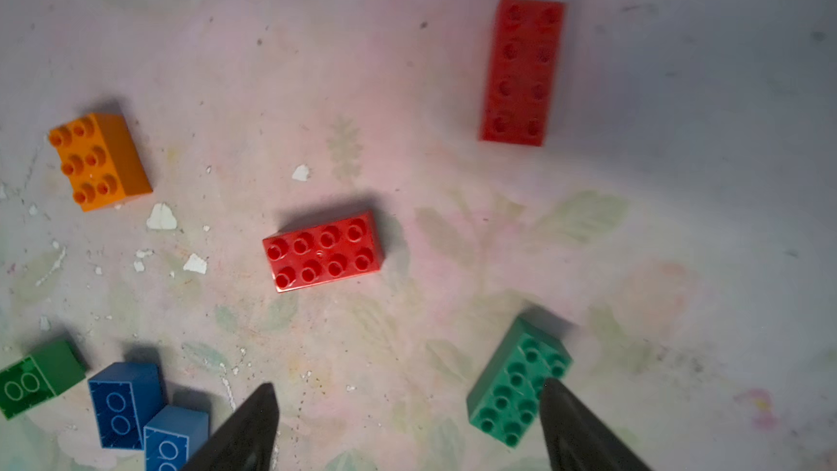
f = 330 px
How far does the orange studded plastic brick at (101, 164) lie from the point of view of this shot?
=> Roughly 19.2 cm.
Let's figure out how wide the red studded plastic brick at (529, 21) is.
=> It measures about 3.2 cm.
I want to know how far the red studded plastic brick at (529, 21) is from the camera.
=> Around 15.8 cm.
